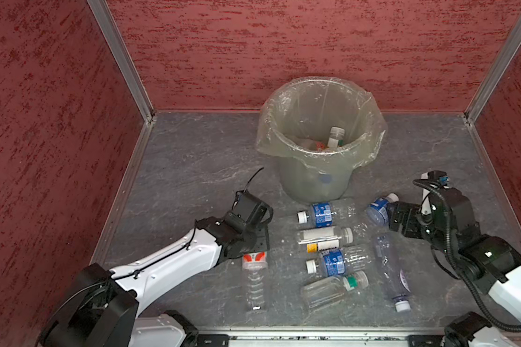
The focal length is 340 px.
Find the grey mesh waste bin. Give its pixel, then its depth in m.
(319, 131), 1.021 m
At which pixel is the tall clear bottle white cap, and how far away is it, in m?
(396, 269), 0.885 m
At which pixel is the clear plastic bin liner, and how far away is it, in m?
(325, 126), 1.010 m
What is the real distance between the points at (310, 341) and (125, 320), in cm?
50.0
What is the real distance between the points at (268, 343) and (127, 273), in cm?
45.4
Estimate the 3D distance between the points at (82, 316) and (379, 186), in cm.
81.3
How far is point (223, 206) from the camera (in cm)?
100.3
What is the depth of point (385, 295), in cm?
84.2
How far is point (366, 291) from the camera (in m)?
0.850
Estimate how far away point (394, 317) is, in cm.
81.2
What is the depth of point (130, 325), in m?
0.441
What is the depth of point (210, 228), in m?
0.624
